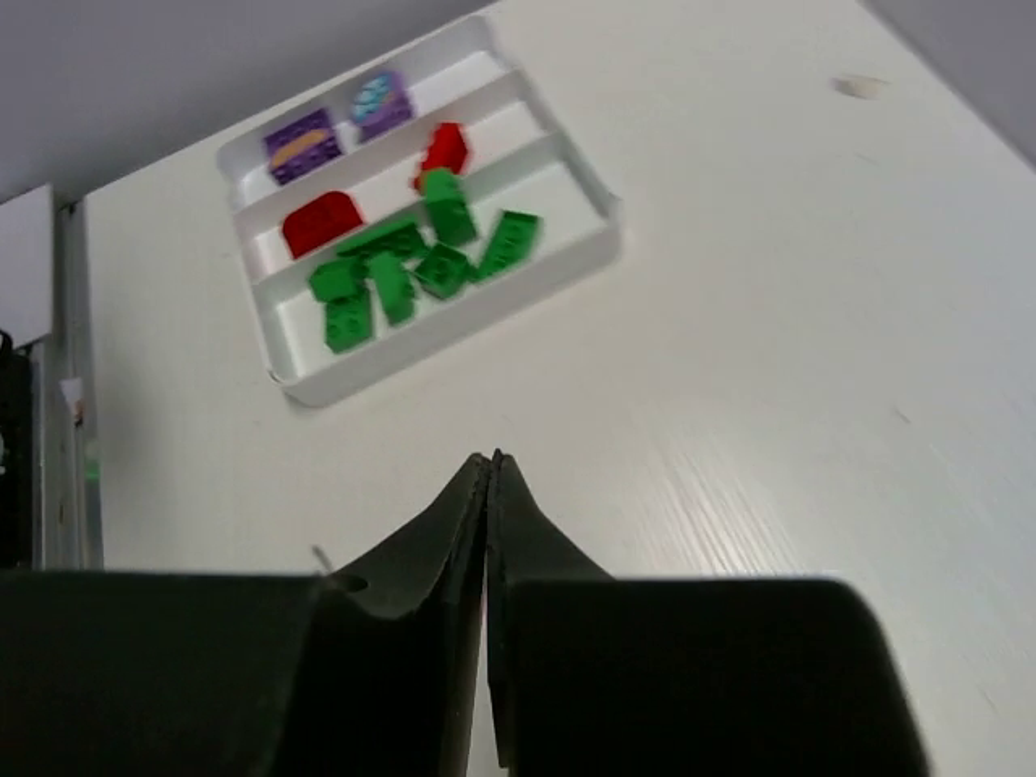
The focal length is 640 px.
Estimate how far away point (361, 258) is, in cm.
47.9
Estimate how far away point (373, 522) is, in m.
0.422
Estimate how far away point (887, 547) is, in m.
0.349
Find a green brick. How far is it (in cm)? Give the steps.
Position in the image: (450, 219)
Edges: (433, 171), (460, 245)
Apparent span = sqrt((460 - 433)^2 + (245 - 171)^2) = 79 px
Physical span ≈ 5.7 cm
Depth = focal length * physical span / apparent span = 640 * 5.7 / 79 = 46.2 cm
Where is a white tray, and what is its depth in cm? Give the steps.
Position in the image: (526, 169)
Edges: (250, 289), (560, 128)
Apparent span = sqrt((560 - 250)^2 + (289 - 128)^2) = 349 px
Physical span ≈ 26.4 cm
Depth = focal length * physical span / apparent span = 640 * 26.4 / 349 = 48.4 cm
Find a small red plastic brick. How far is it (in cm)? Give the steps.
Position in the image: (329, 217)
Edges: (285, 238), (353, 204)
Apparent span = sqrt((353 - 285)^2 + (238 - 204)^2) = 76 px
Physical span ≈ 5.8 cm
Depth = focal length * physical span / apparent span = 640 * 5.8 / 76 = 48.8 cm
